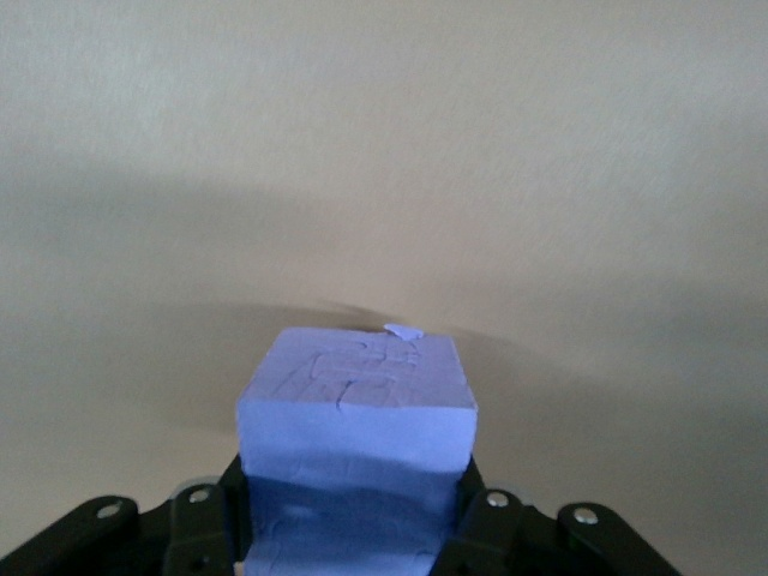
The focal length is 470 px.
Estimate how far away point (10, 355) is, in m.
0.223
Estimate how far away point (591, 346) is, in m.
0.213
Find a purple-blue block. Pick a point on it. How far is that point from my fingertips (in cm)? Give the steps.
Where the fingertips would meet: pixel (358, 468), depth ≈ 16.4 cm
Purple-blue block: pixel (358, 420), depth ≈ 11.6 cm
Ahead = object depth - fingertip depth = 11.6 - 16.4 = -4.8 cm
Right of the fingertips ≈ 0.3 cm
Down from the fingertips ≈ -3.0 cm
Total distance = √(ahead² + right² + down²) = √((-4.8)² + 0.3² + (-3.0)²) = 5.7 cm
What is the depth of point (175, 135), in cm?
19.9
